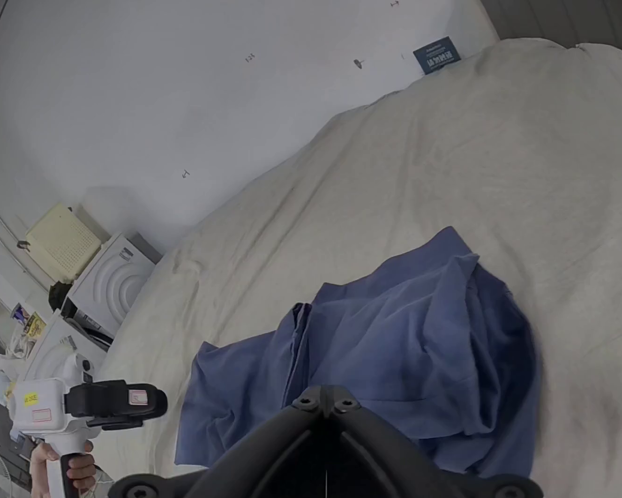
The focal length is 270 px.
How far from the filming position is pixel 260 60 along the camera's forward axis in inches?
36.65

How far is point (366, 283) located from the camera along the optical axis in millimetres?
274

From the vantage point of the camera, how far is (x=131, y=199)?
141.5cm

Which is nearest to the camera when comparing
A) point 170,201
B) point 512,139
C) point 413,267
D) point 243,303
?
point 413,267

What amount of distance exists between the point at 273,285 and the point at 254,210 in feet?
1.366

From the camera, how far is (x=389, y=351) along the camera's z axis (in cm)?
15.2

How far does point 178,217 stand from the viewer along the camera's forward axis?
1.464 metres

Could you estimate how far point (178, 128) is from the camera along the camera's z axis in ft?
3.725

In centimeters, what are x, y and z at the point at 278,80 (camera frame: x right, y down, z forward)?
(-14.3, -70.8, 98.0)

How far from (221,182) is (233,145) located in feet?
0.709

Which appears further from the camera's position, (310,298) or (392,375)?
(310,298)

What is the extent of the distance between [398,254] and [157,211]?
1.575m

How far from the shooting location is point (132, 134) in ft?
3.773

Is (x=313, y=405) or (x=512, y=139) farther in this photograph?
(x=512, y=139)

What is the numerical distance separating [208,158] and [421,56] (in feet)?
3.512

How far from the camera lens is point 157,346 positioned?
21.55 inches

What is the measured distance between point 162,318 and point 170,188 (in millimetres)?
953

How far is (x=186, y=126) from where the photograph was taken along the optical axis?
3.700ft

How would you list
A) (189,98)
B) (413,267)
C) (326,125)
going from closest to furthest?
1. (413,267)
2. (326,125)
3. (189,98)

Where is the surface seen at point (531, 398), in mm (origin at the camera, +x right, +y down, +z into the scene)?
(116, 77, 92)

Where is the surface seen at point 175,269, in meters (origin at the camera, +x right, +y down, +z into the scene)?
(-0.517, 0.071, 0.931)

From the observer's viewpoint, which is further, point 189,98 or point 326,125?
point 189,98

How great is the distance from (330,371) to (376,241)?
0.610ft
